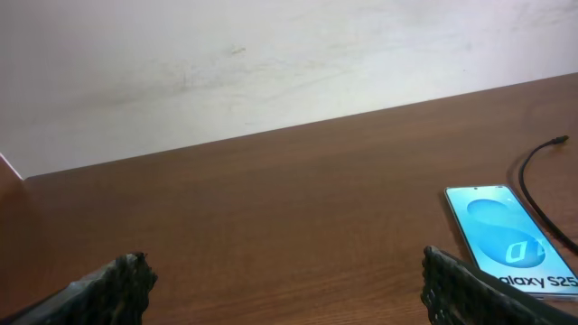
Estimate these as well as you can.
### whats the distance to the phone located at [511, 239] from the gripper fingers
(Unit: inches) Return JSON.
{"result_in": 11.3}

